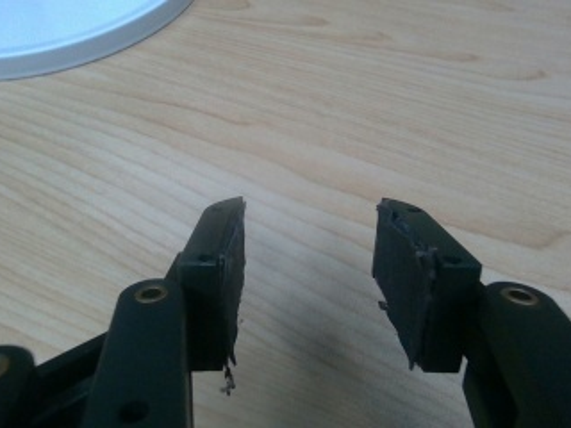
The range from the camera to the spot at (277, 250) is 14.2 centimeters.
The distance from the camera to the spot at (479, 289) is 7.4 centimeters.
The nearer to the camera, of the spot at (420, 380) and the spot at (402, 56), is the spot at (420, 380).
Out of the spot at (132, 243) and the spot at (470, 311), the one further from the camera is the spot at (132, 243).
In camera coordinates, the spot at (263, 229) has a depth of 14.7 centimeters.
